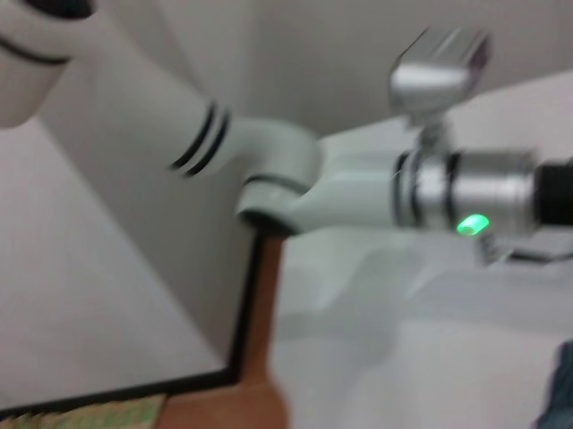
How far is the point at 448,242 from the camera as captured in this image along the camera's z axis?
1.594ft

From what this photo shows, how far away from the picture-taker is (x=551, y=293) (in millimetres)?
406
